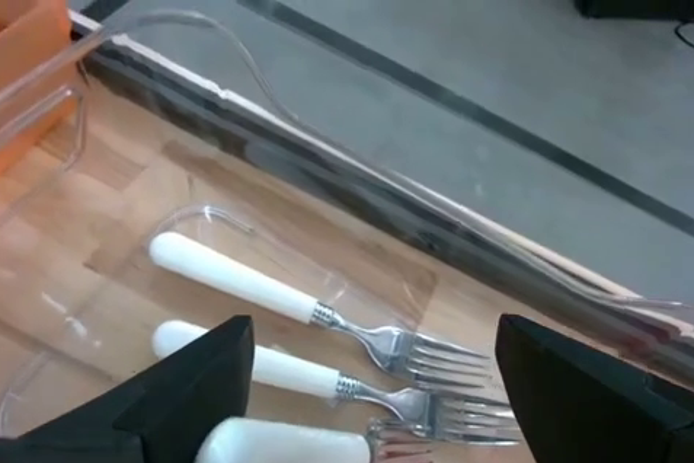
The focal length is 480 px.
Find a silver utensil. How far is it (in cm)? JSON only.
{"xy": [421, 358], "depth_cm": 23.9}
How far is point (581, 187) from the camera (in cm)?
147.0
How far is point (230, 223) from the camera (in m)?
0.25
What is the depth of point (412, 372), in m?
0.23
